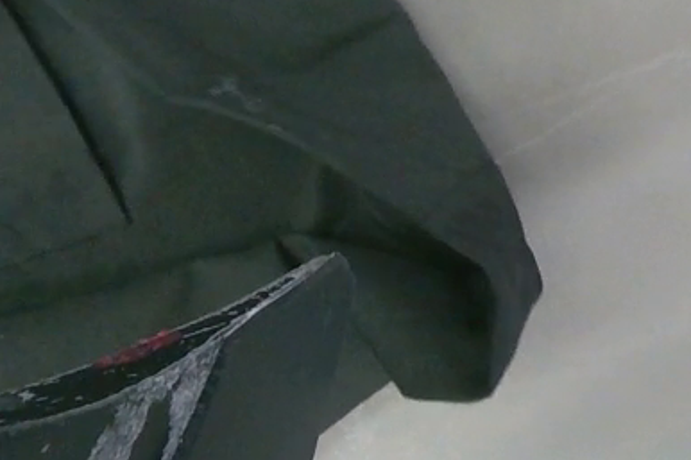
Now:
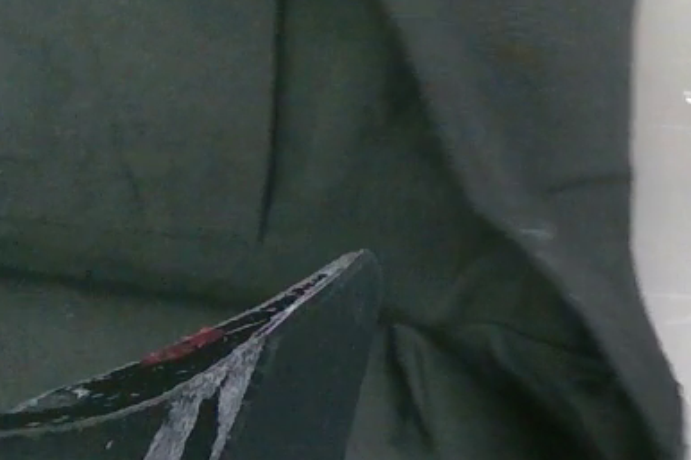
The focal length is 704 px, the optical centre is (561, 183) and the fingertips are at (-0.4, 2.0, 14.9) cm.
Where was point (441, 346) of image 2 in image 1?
[332, 239]
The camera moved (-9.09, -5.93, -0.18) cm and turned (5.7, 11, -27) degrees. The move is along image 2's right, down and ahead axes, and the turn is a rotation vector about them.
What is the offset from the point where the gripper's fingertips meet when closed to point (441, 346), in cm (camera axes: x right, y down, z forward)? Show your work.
In image 1: (332, 239)
Lens distortion: small
Without the rotation = (332, 239) rotated by (-5.7, -11, 27) degrees = (156, 161)
Disparity in x = 156 - 441 = -285 px
Pixels from centre = 156 - 561 = -405 px
Depth = (focal length × move right - pixels from centre × move ahead) / disparity = (704 × (-9.09) - (-405) × (-0.18)) / (-285) = (-6399.36 - 72.9) / (-285) = -6472.26 / (-285) = 22.7 cm
Right of the camera = (x - centre x) × depth / focal length = (441 - 561) × 22.7 / 704 = -3.9 cm
Down from the camera = (y - centre y) × depth / focal length = (346 - 183) × 22.7 / 704 = 5.3 cm
Offset = (right, down, depth) - fingertips = (-3.9, 5.3, 22.7) - (-0.4, 2.0, 14.9) = (-3.5, 3.3, 7.8) cm
Between the fingers? no
